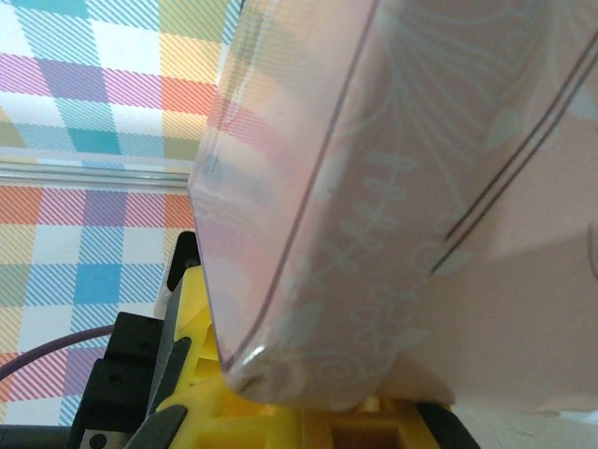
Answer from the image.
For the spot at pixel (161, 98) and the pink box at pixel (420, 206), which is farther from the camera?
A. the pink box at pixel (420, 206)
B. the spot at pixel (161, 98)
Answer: B
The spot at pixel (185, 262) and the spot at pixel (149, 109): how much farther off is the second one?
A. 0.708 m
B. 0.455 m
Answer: B
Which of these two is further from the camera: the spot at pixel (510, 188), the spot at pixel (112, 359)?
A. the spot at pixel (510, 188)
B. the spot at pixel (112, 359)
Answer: B
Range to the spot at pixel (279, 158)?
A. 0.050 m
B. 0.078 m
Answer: B
